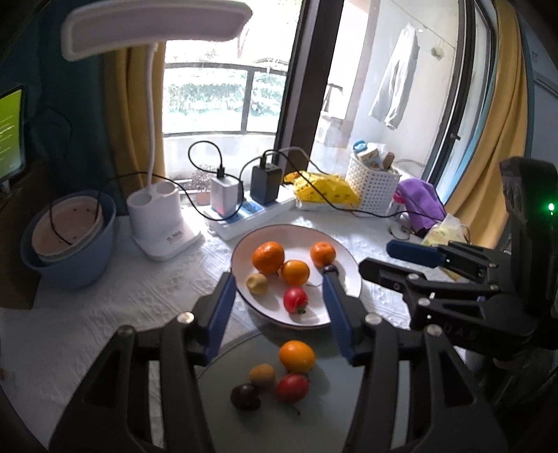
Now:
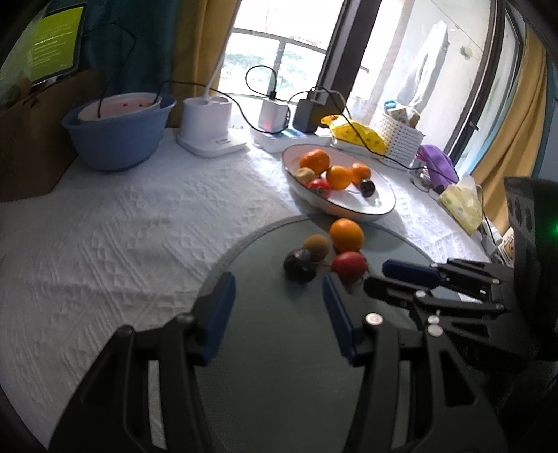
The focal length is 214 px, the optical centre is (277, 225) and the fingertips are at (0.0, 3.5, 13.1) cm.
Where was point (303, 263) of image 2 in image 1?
[247, 399]
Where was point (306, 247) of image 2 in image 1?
[250, 381]
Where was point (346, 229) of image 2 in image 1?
[295, 353]
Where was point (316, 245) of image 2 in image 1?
[260, 378]
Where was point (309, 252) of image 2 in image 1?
[253, 388]
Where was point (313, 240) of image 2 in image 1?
[256, 374]
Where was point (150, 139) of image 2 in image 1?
[102, 253]
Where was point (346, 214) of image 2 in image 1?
[298, 329]
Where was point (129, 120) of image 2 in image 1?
[77, 252]
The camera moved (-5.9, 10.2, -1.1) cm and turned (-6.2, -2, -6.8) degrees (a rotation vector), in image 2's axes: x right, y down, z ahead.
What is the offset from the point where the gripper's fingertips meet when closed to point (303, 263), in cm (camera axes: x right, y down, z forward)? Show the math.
Match in image 1: (247, 399)
Lens distortion: too large to triangulate
Depth by eye ≈ 16.3 cm
Right of the camera = (x - centre x) * depth / focal length = (303 - 277) * 16.3 / 214 = 2.0 cm
Down from the camera = (y - centre y) * depth / focal length = (263 - 225) * 16.3 / 214 = 2.9 cm
From the fingertips = (right, down, depth) - fingertips = (2.0, 2.9, 16.3) - (0.0, 3.5, 13.1) = (2.0, -0.6, 3.2) cm
Would closing now pinch that exact spot? no
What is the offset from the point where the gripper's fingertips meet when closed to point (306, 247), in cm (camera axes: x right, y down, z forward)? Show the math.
Match in image 1: (250, 381)
Lens distortion: too large to triangulate
Depth by eye ≈ 18.4 cm
Right of the camera = (x - centre x) * depth / focal length = (306 - 277) * 18.4 / 214 = 2.5 cm
Down from the camera = (y - centre y) * depth / focal length = (247 - 225) * 18.4 / 214 = 1.9 cm
From the fingertips = (right, down, depth) - fingertips = (2.5, 1.9, 18.4) - (0.0, 3.5, 13.1) = (2.5, -1.6, 5.3) cm
Would closing now pinch that exact spot? no
